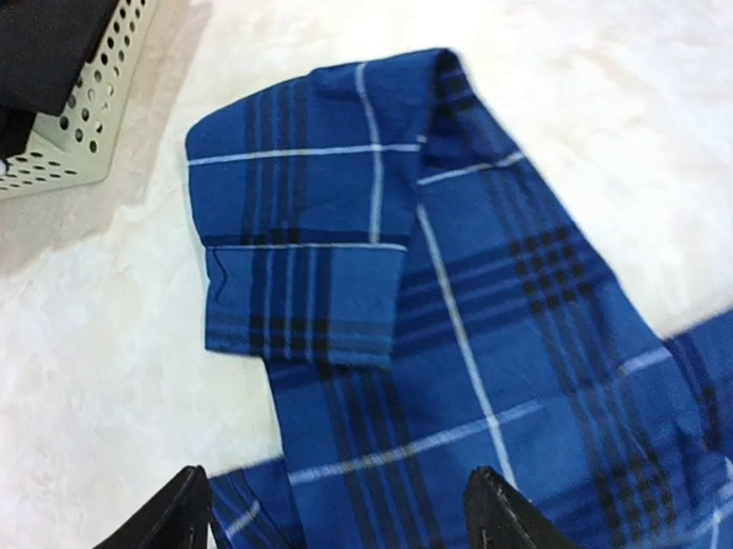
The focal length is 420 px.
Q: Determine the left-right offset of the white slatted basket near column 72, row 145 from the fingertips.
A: My estimate is 15.3 cm left.
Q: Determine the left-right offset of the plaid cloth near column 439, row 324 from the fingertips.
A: My estimate is 4.7 cm right.
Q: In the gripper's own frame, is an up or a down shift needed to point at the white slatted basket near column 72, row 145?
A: The gripper should go up.
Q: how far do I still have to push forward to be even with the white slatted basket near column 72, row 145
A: About 15.2 cm, forward only.
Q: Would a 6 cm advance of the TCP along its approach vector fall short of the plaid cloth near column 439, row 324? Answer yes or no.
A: yes
